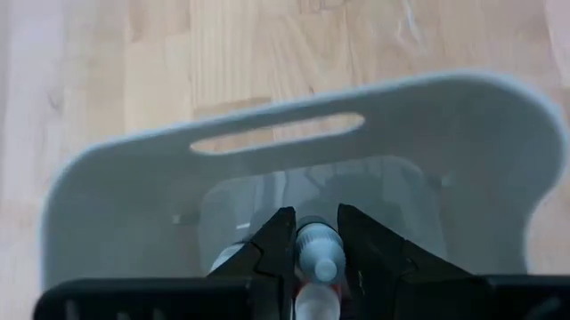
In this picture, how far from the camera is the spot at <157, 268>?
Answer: 12.3 centimetres
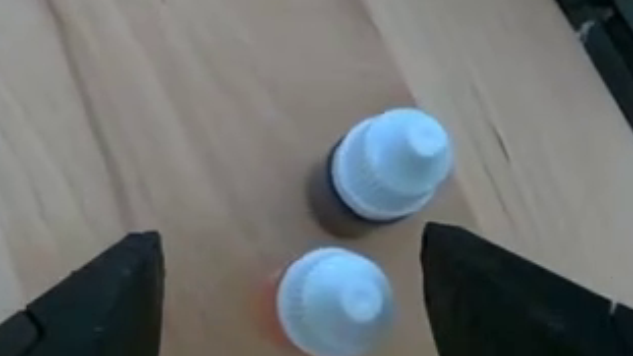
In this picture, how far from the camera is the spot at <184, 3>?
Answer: 14.2 centimetres
